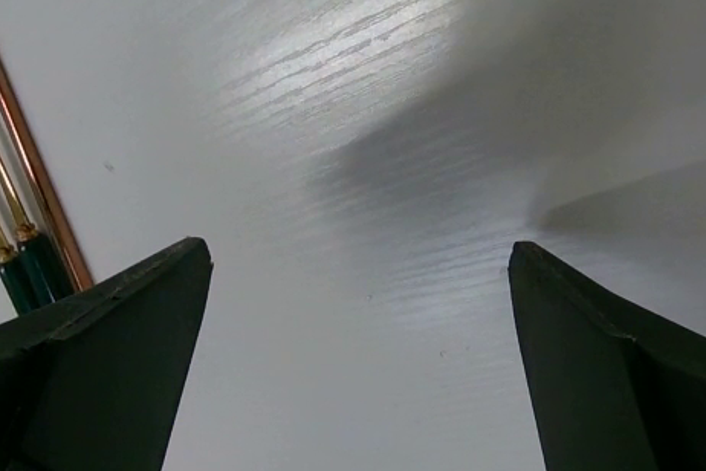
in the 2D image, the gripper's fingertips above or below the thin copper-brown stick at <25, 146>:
below
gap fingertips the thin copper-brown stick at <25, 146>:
0.14 m
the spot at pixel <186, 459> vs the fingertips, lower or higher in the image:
lower
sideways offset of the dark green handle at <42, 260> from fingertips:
0.13 m left
